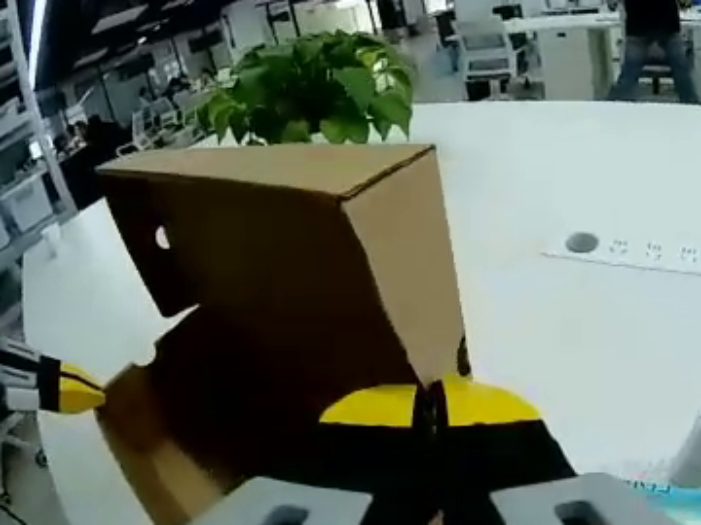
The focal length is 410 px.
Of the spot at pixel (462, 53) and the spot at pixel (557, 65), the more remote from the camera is the spot at pixel (462, 53).
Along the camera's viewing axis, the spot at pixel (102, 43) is 4.87 m out.
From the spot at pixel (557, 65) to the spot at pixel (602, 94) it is 0.44 m.
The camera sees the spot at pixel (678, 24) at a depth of 1.54 m.
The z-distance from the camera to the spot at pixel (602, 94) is 2.48 m.
